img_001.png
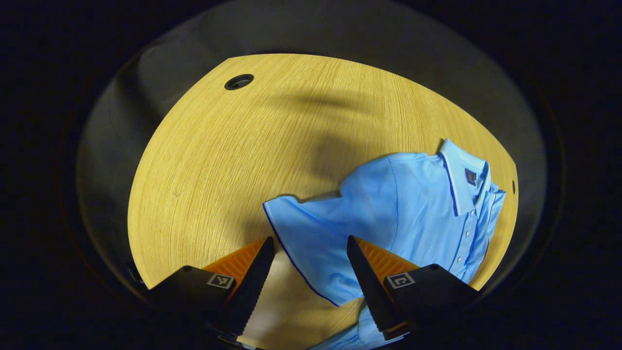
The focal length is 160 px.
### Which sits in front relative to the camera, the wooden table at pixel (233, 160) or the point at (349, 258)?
In this photo, of the wooden table at pixel (233, 160) and the point at (349, 258), the one closer to the camera is the point at (349, 258).

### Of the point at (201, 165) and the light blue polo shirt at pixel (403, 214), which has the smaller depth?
Between the light blue polo shirt at pixel (403, 214) and the point at (201, 165), the nearer to the camera turns out to be the light blue polo shirt at pixel (403, 214).

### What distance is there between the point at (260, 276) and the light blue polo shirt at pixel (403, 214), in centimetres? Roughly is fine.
The light blue polo shirt at pixel (403, 214) lies at a distance from the point at (260, 276) of about 15 cm.

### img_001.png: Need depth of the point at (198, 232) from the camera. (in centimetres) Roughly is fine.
The depth of the point at (198, 232) is 14 cm.

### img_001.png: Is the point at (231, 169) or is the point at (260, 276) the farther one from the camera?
Of the pair the point at (231, 169) and the point at (260, 276), the one farther out is the point at (231, 169).

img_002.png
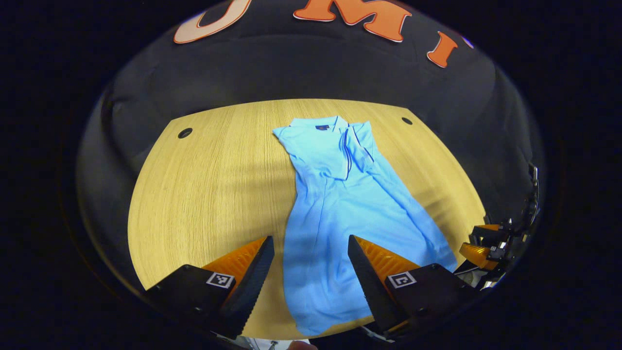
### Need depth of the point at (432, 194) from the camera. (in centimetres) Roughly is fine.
As far as I can tell, the point at (432, 194) is 31 cm from the camera.

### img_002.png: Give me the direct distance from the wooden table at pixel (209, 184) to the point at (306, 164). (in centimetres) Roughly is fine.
Between the wooden table at pixel (209, 184) and the point at (306, 164), the distance is 21 cm.

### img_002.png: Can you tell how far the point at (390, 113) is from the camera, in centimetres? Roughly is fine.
Measured from the camera, the point at (390, 113) is 55 cm away.

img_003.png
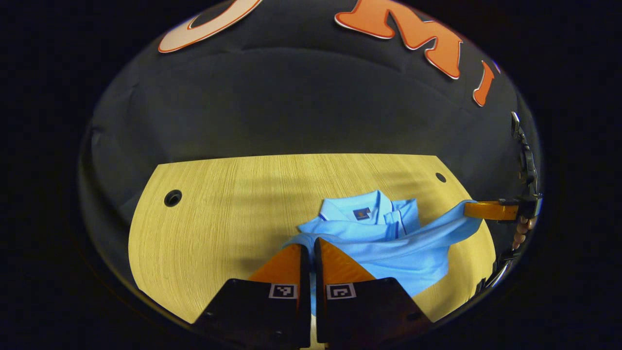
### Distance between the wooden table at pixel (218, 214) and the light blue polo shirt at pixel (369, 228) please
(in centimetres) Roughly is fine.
The distance from the wooden table at pixel (218, 214) to the light blue polo shirt at pixel (369, 228) is 31 cm.

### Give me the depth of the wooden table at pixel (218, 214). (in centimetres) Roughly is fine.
From the viewpoint of this photo, the wooden table at pixel (218, 214) is 27 cm away.

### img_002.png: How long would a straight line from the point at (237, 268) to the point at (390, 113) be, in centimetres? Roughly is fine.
As the crow flies, the point at (237, 268) to the point at (390, 113) is 72 cm.

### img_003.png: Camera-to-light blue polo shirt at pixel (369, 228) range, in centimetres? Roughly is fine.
As far as I can tell, the light blue polo shirt at pixel (369, 228) is 27 cm from the camera.

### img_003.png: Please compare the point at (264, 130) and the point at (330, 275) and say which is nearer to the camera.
From the camera's viewpoint, the closer of the point at (264, 130) and the point at (330, 275) is the point at (330, 275).

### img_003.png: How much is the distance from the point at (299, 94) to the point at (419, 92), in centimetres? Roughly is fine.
From the point at (299, 94) to the point at (419, 92) it is 30 cm.

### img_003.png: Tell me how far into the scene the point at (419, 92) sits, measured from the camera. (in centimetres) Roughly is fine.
As far as I can tell, the point at (419, 92) is 26 cm from the camera.

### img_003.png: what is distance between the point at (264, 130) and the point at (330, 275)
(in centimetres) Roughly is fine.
The estimated distance from the point at (330, 275) to the point at (264, 130) is 33 cm.

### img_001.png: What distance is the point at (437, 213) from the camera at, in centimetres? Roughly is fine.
Seen from the camera, the point at (437, 213) lies at a depth of 14 cm.

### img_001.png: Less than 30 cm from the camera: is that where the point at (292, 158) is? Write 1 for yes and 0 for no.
1

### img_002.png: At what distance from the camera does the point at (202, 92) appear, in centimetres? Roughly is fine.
The estimated depth of the point at (202, 92) from the camera is 35 cm.

